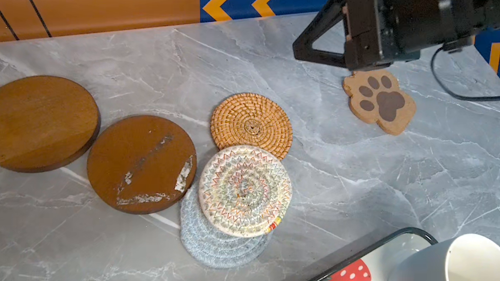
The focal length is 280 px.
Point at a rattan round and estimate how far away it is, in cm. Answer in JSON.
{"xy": [252, 125], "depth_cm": 36.8}
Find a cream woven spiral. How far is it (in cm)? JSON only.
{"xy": [244, 190], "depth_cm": 32.2}
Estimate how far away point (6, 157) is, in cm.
27.3
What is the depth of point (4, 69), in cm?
32.2
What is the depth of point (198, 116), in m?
0.36
